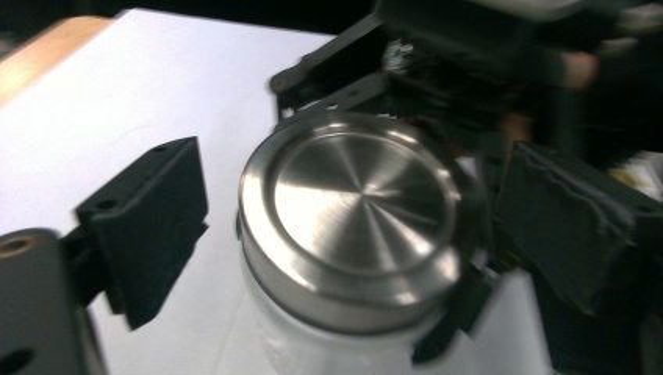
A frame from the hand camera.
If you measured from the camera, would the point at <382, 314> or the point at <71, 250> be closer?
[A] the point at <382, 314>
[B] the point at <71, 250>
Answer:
[B]
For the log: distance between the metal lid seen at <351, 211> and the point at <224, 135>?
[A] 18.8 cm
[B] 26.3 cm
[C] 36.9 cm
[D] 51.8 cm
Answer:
[B]
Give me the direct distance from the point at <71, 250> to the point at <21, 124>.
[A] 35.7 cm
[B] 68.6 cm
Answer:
[A]
